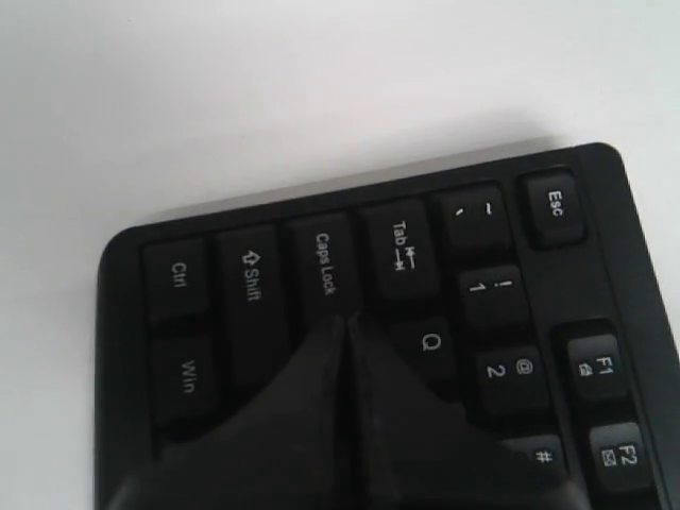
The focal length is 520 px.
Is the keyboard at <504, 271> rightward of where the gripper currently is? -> yes
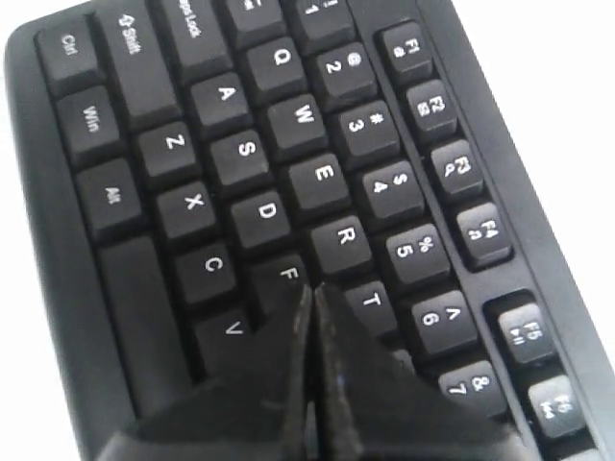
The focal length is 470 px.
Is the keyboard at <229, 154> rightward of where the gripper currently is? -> no
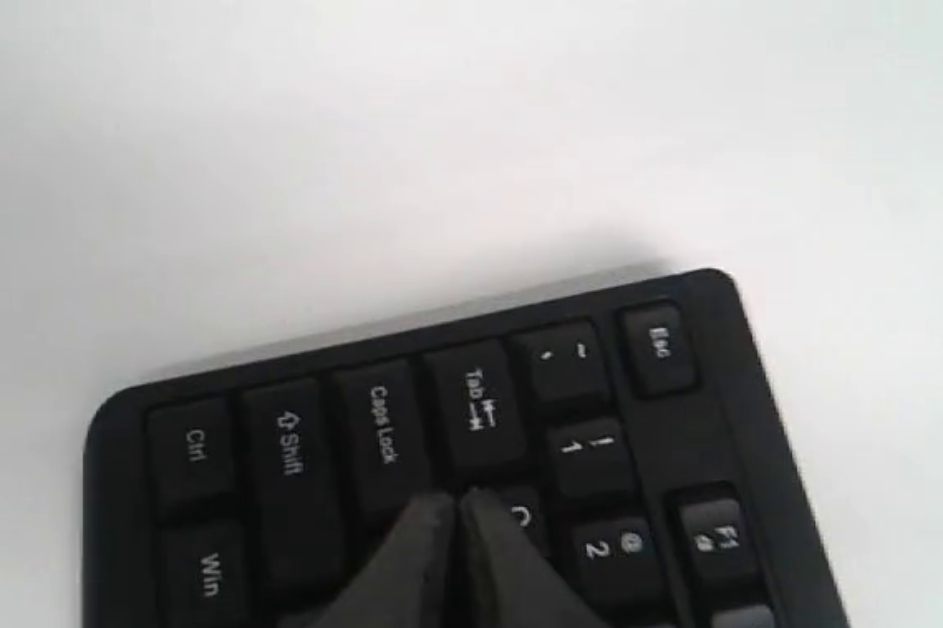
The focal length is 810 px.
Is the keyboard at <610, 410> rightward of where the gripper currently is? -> yes
